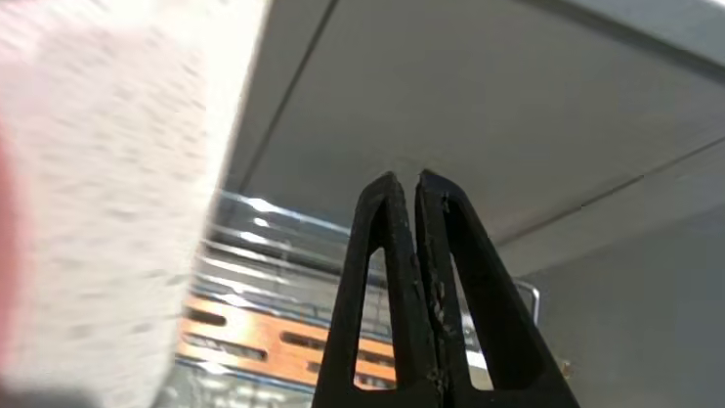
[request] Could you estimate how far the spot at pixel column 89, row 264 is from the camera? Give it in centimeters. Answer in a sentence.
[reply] The spot at pixel column 89, row 264 appears at a camera distance of 20.2 centimeters.
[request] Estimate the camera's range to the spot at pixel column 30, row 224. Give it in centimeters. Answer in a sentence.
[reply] The z-distance from the camera to the spot at pixel column 30, row 224 is 20.1 centimeters.
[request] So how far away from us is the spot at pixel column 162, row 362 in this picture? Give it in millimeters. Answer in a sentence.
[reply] The z-distance from the camera to the spot at pixel column 162, row 362 is 197 millimeters.
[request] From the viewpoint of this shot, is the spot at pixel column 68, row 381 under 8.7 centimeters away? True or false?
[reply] False
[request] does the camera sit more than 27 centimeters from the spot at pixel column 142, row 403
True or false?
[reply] False
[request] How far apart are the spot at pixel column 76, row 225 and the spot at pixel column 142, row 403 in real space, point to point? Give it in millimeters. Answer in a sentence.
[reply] The 3D distance between the spot at pixel column 76, row 225 and the spot at pixel column 142, row 403 comes to 61 millimeters.
